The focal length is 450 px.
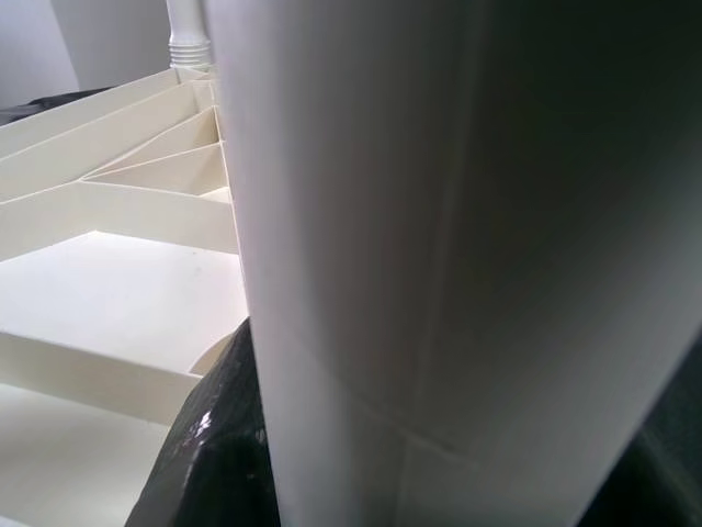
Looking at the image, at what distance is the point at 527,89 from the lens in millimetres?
41

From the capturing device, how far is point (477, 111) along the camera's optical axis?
42 mm

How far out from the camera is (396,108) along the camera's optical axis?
0.044 meters

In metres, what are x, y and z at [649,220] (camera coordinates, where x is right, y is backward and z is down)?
(0.032, -0.046, -0.004)

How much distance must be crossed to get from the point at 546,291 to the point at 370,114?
0.028m

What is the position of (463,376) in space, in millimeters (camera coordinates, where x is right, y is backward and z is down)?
(14, -55, 15)

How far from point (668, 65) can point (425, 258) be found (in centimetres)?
2.9

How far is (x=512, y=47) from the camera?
40 mm

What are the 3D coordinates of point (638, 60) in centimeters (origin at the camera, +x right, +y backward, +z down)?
(2.6, -4.0, -1.8)

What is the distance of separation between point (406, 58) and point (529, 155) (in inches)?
0.60

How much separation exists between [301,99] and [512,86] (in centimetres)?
2.1

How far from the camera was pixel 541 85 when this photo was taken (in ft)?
0.134

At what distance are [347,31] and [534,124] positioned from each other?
0.020 meters

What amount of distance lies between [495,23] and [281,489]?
64 millimetres

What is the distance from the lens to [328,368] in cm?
5.7

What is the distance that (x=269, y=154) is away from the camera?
51 mm

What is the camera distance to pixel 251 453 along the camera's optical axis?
0.061 meters

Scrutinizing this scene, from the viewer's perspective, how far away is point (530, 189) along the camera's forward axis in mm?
45
